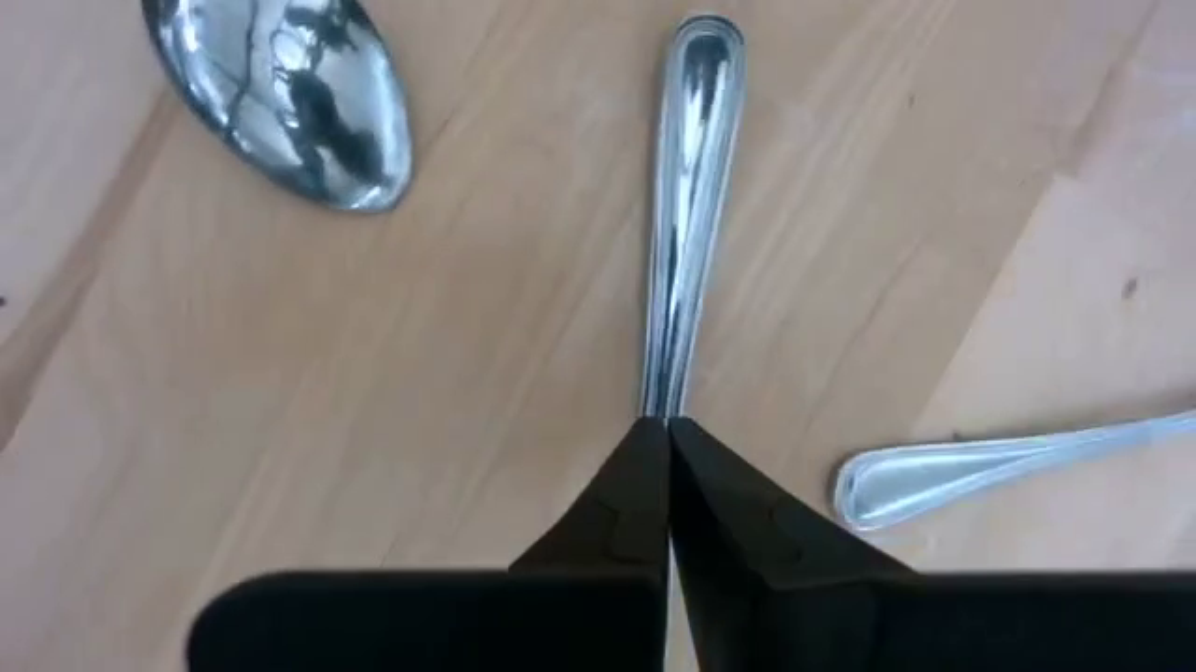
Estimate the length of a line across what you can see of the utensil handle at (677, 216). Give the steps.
Actual size: about 1.6 cm
Edge pixels: (652, 213), (721, 222)
Apparent size = sqrt((721 - 652)^2 + (222 - 213)^2) = 70 px
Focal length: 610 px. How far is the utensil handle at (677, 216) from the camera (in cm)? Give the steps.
Distance = focal length * actual size / apparent size = 610 * 1.6 / 70 = 13.9 cm
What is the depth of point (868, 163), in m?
0.148
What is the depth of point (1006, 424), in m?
0.162
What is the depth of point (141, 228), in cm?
12.6
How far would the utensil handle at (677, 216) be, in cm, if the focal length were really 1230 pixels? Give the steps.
Distance = focal length * actual size / apparent size = 1230 * 1.6 / 70 = 28.1 cm
